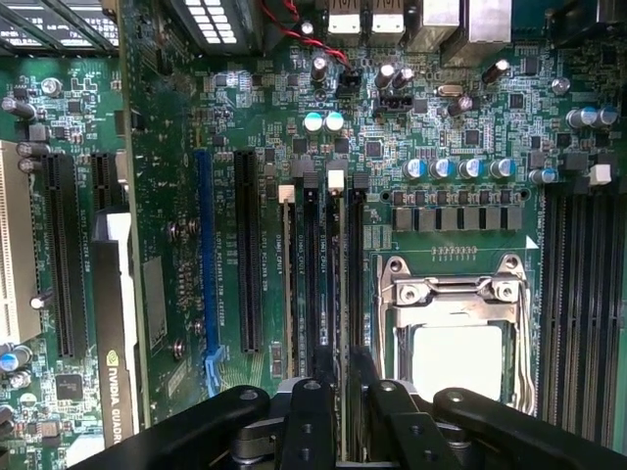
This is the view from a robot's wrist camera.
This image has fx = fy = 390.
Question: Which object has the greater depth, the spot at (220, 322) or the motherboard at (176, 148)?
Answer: It would be the spot at (220, 322).

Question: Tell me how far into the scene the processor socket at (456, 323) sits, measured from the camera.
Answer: Around 0.179 m.

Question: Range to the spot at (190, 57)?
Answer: Maybe 0.156 m.

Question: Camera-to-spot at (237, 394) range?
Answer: It's 0.103 m away.

